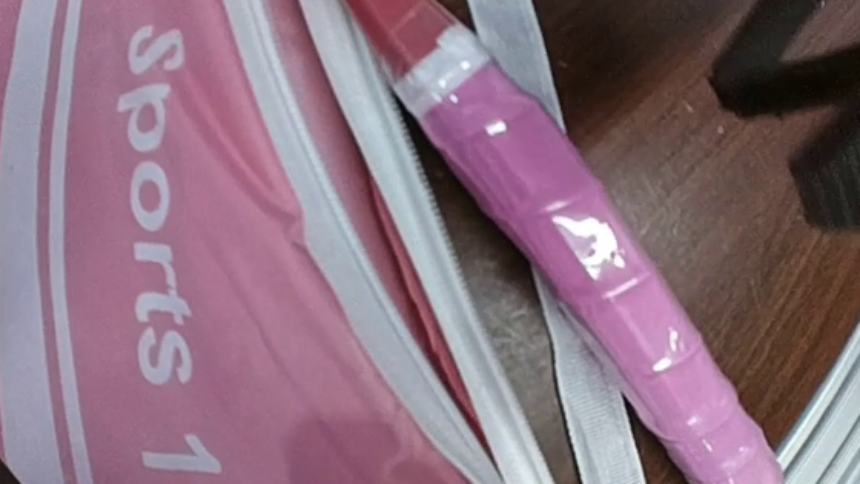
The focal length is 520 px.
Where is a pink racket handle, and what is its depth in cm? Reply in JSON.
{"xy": [501, 143], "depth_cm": 10.4}
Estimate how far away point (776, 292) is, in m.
0.17
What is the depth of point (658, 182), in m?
0.15
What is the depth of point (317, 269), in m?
0.11
